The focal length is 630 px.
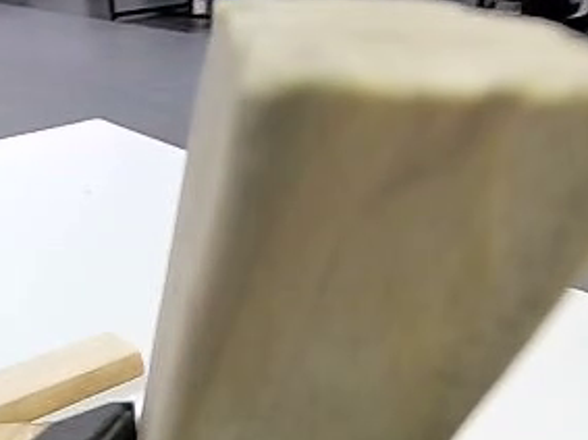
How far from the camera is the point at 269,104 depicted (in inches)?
1.66

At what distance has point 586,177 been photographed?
45 mm

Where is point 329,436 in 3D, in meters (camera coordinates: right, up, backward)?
(0.003, -0.019, -0.053)

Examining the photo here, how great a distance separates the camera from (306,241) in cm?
4.6

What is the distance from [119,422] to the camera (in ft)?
0.244

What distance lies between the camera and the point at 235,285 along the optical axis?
0.048 meters

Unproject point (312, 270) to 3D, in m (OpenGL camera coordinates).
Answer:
(0.001, -0.004, -0.048)

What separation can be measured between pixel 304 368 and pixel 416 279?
0.012 meters

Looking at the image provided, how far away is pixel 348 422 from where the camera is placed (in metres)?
0.053

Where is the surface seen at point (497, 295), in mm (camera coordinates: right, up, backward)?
(15, -6, -50)

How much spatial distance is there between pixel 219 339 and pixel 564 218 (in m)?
0.026

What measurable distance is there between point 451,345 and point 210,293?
0.066ft

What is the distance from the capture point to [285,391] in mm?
51

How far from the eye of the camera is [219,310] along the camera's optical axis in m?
0.049

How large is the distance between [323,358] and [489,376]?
1.4 cm

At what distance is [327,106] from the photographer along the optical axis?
4.2 cm

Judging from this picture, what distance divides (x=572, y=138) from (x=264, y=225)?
2.0 cm
